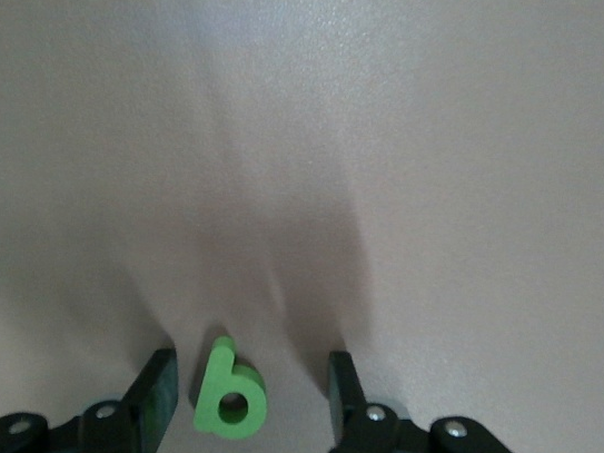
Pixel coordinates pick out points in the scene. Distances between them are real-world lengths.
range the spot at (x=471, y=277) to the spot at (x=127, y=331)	124 mm
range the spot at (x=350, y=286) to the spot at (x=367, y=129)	55 mm
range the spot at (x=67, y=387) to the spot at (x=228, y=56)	130 mm
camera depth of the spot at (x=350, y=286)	154 mm
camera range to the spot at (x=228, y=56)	141 mm
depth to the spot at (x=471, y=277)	157 mm
